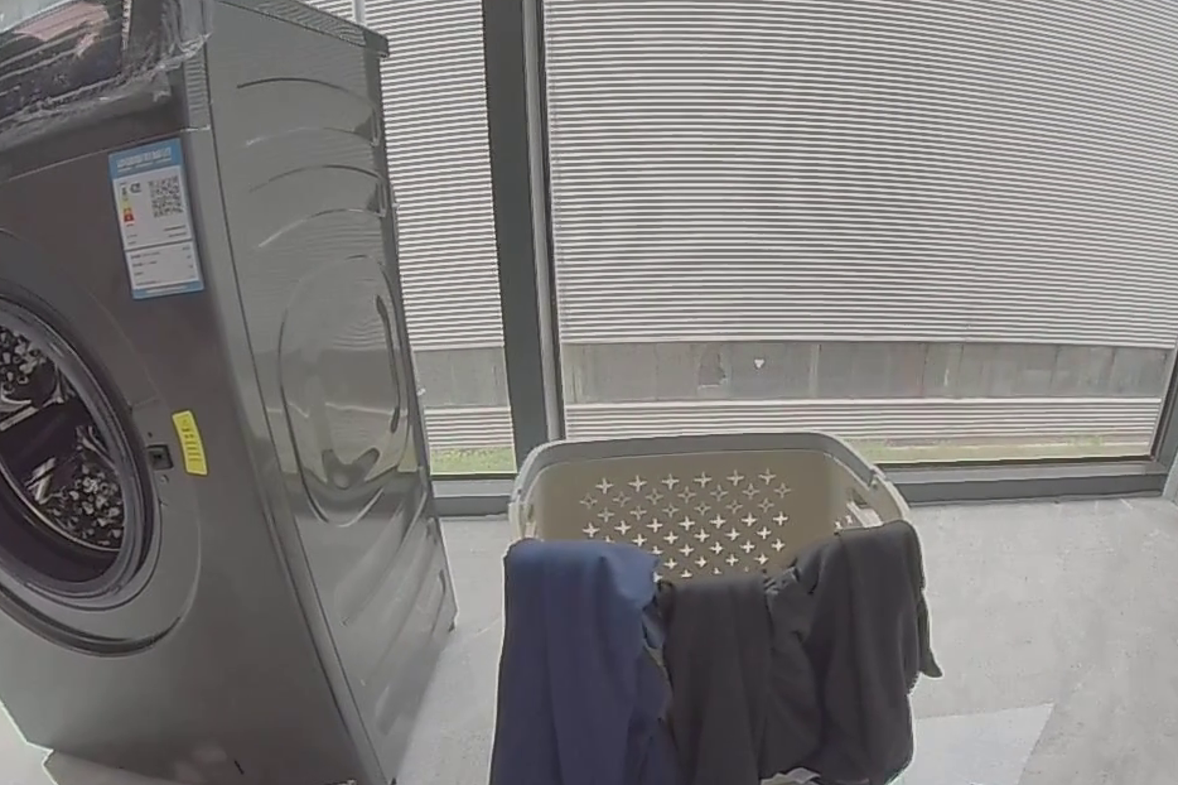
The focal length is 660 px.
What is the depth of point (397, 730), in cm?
73.5
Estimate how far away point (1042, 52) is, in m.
1.01
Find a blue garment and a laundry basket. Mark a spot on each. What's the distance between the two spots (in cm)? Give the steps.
Blue garment: at (579, 745), depth: about 56.3 cm
Laundry basket: at (730, 502), depth: about 81.0 cm
Difference in the image plane: about 26.4 cm
Depth difference = 81.0 - 56.3 = 24.7 cm
Straight-line distance = sqrt(difference in the image plane^2 + depth difference^2) = sqrt(26.4^2 + 24.7^2) = 36.2 cm
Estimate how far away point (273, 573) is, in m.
0.52
